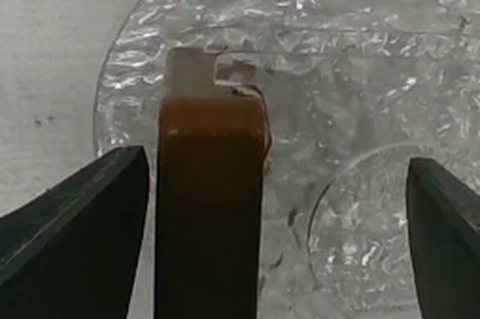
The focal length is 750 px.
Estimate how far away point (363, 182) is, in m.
0.22
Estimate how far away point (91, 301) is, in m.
0.12
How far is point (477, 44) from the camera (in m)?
0.22
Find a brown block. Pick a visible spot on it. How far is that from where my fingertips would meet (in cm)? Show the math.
Where the fingertips would meet: at (273, 169), depth ≈ 14.9 cm
Brown block: at (208, 267), depth ≈ 12.6 cm
Forward = object depth - fingertip depth = 12.6 - 14.9 = -2.3 cm
Right of the fingertips ≈ -1.0 cm
Down from the fingertips ≈ 1.4 cm
Total distance = √(forward² + right² + down²) = √((-2.3)² + (-1.0)² + 1.4²) = 2.9 cm
